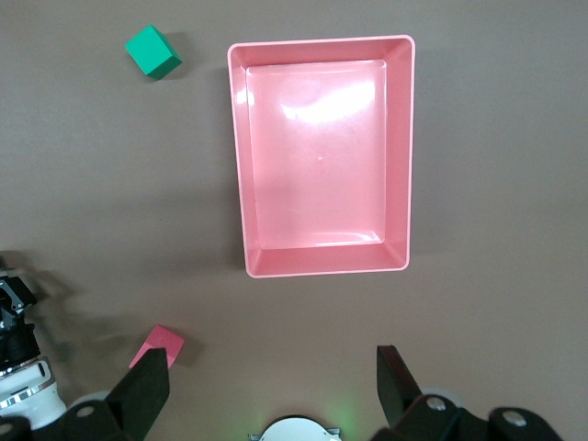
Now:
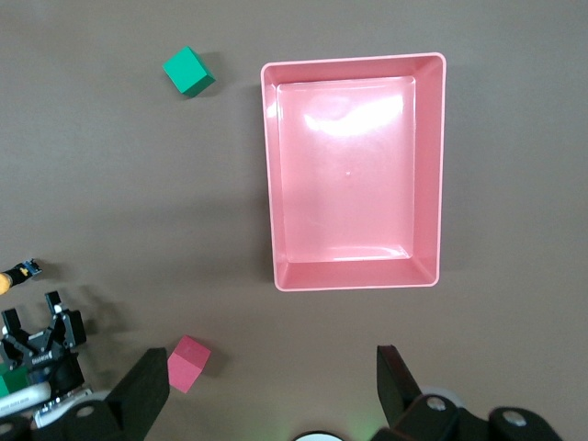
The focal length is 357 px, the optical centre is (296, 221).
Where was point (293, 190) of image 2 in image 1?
[265, 176]
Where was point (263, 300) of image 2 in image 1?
[236, 288]
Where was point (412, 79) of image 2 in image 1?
[383, 63]
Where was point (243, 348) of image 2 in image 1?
[217, 336]
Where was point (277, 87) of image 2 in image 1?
[246, 70]
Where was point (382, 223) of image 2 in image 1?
[354, 209]
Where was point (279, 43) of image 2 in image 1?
[248, 24]
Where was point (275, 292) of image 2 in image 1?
[247, 279]
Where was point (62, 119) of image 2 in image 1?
[18, 101]
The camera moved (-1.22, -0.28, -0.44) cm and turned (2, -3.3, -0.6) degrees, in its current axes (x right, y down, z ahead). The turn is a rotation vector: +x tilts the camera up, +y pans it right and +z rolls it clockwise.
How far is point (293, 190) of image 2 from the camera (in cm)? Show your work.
Match in image 1: (265, 176)
Lens distortion: small
Without the rotation = (265, 176) rotated by (-2, 3.3, 0.6) degrees = (286, 189)
Parallax in x = 286 − 293 = -7 px, too small to triangulate
Depth ≈ 59.8 cm
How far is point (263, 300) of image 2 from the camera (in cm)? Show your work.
Match in image 1: (236, 288)
Lens distortion: small
Without the rotation = (236, 288) rotated by (-2, 3.3, 0.6) degrees = (256, 300)
Parallax in x = 256 − 263 = -7 px, too small to triangulate
Depth ≈ 64.3 cm
